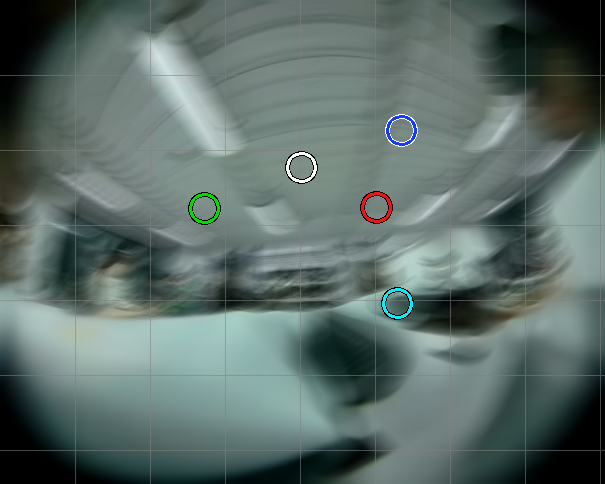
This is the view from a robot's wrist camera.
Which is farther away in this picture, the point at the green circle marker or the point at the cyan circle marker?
The point at the green circle marker
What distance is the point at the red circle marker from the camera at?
Around 2.98 meters
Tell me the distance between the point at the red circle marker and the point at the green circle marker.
Around 3.78 meters
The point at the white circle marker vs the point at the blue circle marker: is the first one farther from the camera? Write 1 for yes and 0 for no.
1
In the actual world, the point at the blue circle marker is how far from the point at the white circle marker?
Around 1.40 meters
